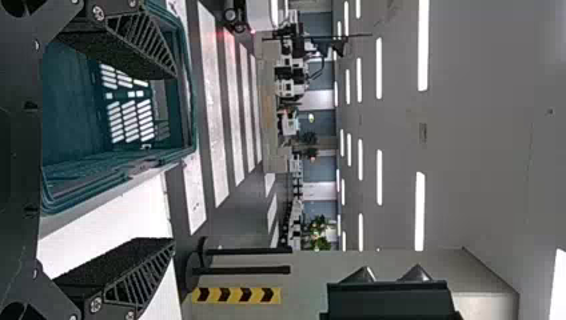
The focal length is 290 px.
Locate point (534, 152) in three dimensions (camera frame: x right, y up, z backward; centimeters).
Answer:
(181.1, 4.3, -206.6)

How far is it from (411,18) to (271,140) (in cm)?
404.9

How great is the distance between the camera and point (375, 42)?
6359mm

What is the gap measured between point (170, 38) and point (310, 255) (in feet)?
9.817

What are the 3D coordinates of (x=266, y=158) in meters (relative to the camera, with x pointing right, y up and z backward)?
(-0.400, 0.016, -6.900)

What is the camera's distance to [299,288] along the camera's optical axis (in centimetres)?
252.9

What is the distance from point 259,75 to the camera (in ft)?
21.603

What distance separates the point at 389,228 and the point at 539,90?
14.099 feet

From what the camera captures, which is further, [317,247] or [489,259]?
[317,247]

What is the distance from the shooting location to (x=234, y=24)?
421.5 cm

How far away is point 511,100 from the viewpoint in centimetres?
226.7

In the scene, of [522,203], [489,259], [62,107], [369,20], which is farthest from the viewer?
[369,20]

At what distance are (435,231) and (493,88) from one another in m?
1.964

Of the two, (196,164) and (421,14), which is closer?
(196,164)

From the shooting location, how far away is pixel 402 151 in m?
4.919

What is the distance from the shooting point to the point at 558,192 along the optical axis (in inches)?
74.04

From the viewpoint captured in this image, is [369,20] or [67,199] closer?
[67,199]

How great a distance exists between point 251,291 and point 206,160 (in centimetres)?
137.5

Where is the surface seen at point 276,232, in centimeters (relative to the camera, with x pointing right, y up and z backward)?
(-18.6, -223.8, -874.2)

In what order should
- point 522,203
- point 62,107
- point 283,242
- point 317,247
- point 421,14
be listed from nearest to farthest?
point 62,107
point 522,203
point 421,14
point 283,242
point 317,247

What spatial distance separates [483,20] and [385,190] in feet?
13.091

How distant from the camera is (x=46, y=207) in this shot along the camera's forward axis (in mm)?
197

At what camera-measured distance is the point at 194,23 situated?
2.870 metres
